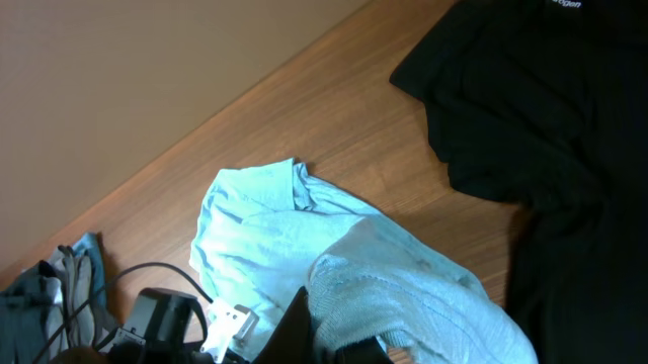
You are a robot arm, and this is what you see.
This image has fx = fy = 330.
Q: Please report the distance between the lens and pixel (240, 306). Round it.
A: 48 centimetres
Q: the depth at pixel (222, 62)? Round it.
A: 59 centimetres
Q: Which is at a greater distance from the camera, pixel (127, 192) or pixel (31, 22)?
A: Pixel (127, 192)
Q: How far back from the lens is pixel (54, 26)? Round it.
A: 43 centimetres
